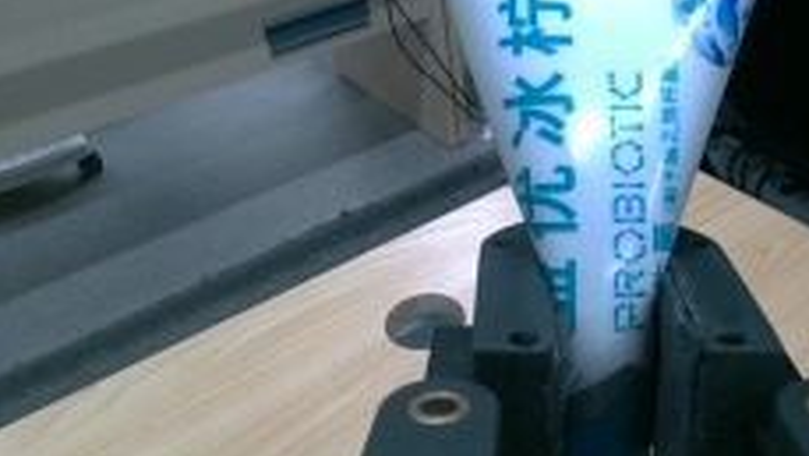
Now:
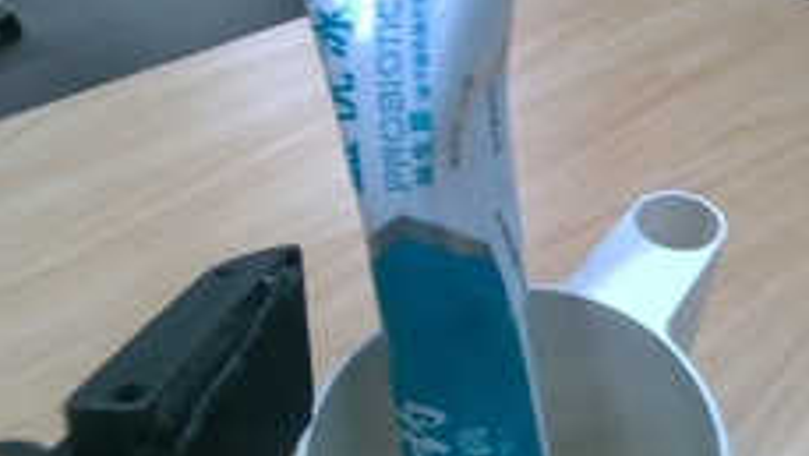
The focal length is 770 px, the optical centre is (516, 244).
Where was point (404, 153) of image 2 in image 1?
moved
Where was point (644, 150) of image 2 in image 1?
hidden
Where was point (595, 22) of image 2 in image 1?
hidden
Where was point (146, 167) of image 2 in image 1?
[221, 432]
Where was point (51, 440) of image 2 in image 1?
out of view
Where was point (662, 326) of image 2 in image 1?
out of view
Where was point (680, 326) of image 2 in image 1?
out of view
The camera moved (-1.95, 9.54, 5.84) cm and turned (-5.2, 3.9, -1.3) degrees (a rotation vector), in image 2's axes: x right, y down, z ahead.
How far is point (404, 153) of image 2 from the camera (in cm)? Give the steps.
In image 1: it moved, so can't triangulate
Depth ≈ 11.6 cm
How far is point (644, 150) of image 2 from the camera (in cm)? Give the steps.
In image 1: hidden, so can't triangulate
Depth ≈ 36.0 cm
